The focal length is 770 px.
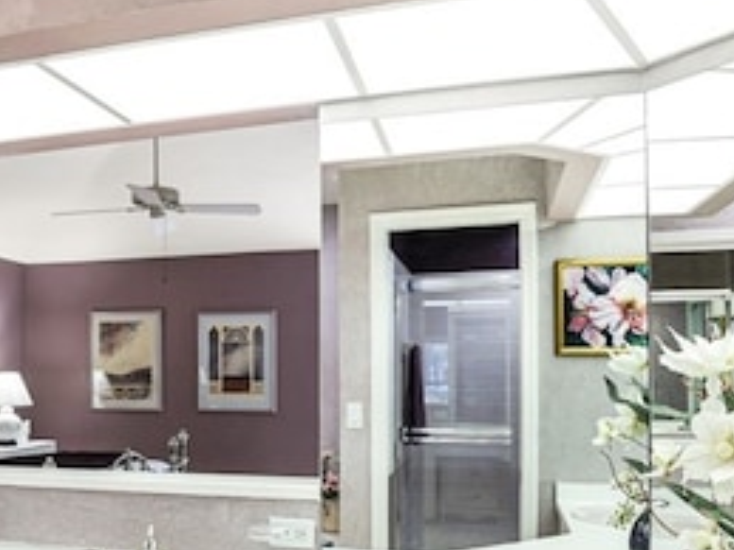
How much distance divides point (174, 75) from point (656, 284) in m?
1.11

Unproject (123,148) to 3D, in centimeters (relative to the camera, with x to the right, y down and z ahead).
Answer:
(-132, -66, 404)

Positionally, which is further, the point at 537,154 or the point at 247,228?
the point at 247,228

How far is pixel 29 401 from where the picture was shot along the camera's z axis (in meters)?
5.62

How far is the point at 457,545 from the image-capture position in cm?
180

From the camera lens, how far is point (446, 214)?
6.32 feet

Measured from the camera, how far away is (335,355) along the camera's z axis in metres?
1.96

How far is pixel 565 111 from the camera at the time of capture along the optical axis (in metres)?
1.85

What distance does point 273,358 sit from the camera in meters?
5.98

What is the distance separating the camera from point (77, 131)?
194 centimetres

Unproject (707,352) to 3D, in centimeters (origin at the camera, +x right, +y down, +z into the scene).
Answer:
(57, 15, 147)

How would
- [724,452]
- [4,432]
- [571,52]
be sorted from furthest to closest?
[4,432] → [571,52] → [724,452]

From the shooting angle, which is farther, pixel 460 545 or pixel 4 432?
pixel 4 432

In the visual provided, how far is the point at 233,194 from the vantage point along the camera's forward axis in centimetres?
501

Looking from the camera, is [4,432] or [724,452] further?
[4,432]

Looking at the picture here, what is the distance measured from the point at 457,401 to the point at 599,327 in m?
0.34

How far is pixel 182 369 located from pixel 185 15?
193 inches

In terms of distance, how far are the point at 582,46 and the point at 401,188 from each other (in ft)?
1.58

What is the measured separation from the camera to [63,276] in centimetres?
617

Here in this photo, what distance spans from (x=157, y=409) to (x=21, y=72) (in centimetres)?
457

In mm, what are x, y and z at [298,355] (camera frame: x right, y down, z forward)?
(-564, 648, 5972)

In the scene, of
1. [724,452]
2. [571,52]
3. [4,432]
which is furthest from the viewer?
[4,432]

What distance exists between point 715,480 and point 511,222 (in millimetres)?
768
